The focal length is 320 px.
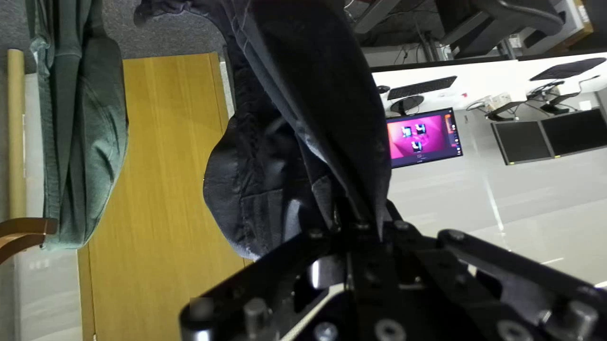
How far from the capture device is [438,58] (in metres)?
2.83

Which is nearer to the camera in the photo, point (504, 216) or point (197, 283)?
point (197, 283)

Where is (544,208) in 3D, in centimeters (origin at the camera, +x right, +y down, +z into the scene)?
(212.6, 33.5, 281.0)

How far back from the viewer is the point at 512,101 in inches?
105.62

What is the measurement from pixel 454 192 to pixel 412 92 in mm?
993

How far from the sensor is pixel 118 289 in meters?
2.00

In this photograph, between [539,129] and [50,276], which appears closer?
[50,276]

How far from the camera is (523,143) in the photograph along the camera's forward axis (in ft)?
8.49

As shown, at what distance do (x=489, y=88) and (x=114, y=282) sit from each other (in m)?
2.95

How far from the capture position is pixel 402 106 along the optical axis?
244.0 centimetres

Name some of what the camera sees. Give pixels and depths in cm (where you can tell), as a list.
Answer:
- brown hook (28, 229): 34.6 cm
- jersey (327, 85)
- green coat (80, 132): 49.1 cm

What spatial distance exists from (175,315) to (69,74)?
6.225 feet

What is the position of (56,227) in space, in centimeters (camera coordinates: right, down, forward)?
(-26.4, 6.3, 35.4)

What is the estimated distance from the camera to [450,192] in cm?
268.3

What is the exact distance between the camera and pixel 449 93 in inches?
94.84

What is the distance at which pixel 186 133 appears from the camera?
7.576 ft

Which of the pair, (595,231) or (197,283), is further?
(595,231)

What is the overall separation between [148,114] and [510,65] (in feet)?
8.16
